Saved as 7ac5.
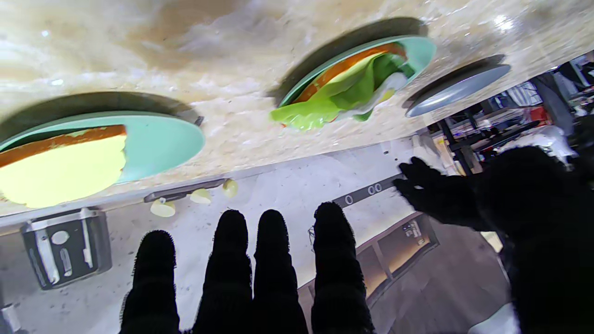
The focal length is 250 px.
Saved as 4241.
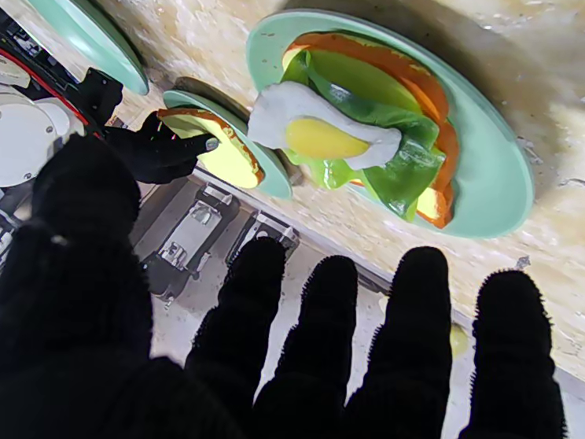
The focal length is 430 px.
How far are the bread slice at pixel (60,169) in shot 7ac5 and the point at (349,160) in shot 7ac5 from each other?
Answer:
The actual distance between the bread slice at pixel (60,169) in shot 7ac5 and the point at (349,160) in shot 7ac5 is close to 77.1 centimeters.
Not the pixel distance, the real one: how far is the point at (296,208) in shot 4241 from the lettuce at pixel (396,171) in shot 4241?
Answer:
Taking depth into account, the point at (296,208) in shot 4241 and the lettuce at pixel (396,171) in shot 4241 are 37.1 centimeters apart.
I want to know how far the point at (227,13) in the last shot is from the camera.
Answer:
The camera sees the point at (227,13) in the last shot at a depth of 26.8 centimeters.
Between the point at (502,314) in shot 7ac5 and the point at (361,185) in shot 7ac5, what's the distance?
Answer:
Measured in 3D, the distance from the point at (502,314) in shot 7ac5 to the point at (361,185) in shot 7ac5 is 82.3 centimeters.
